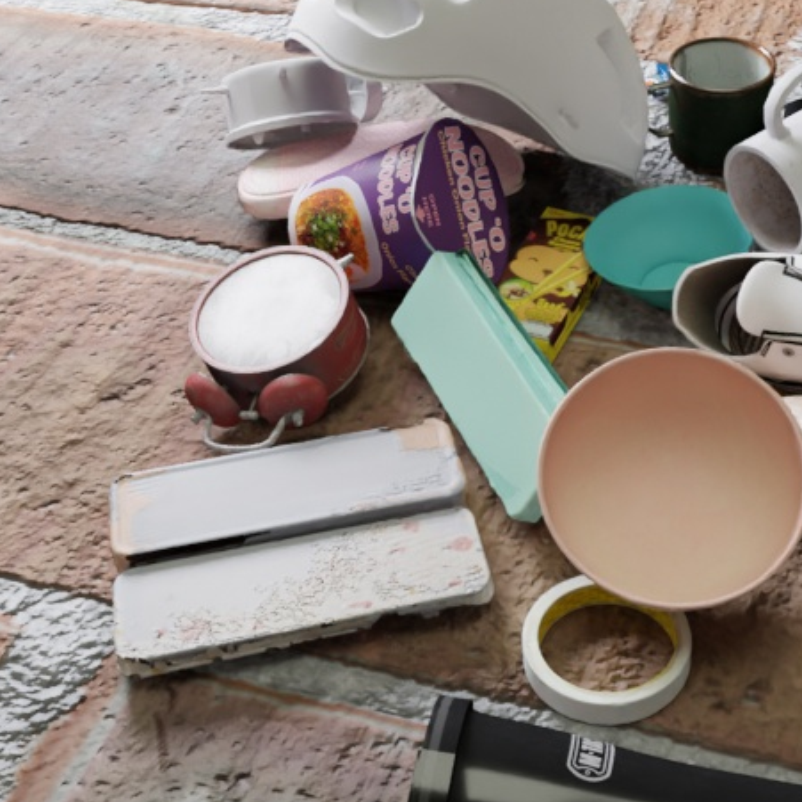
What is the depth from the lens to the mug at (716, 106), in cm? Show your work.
Edges: (715, 37), (715, 176)
True size across the view ~ 11.1 cm
Apparent size = 176 - 37 = 139 px
Focal length ~ 1630 px
Depth = focal length * true size / apparent size = 1630 * 11.1 / 139 = 130.2 cm
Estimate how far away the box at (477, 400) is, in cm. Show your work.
Edges: (403, 298), (541, 520)
True size across the view ~ 16.7 cm
Apparent size = sqrt((541 - 403)**2 + (520 - 298)**2) = 261 px
Depth = focal length * true size / apparent size = 1630 * 16.7 / 261 = 104.3 cm
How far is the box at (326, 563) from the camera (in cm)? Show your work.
Edges: (113, 587), (472, 512)
True size across the view ~ 21.8 cm
Apparent size = sqrt((472 - 113)**2 + (587 - 512)**2) = 367 px
Depth = focal length * true size / apparent size = 1630 * 21.8 / 367 = 96.8 cm
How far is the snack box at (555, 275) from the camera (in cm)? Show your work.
Edges: (588, 217), (527, 334)
True size across the view ~ 9.4 cm
Apparent size = sqrt((588 - 527)**2 + (334 - 217)**2) = 132 px
Depth = focal length * true size / apparent size = 1630 * 9.4 / 132 = 116.1 cm
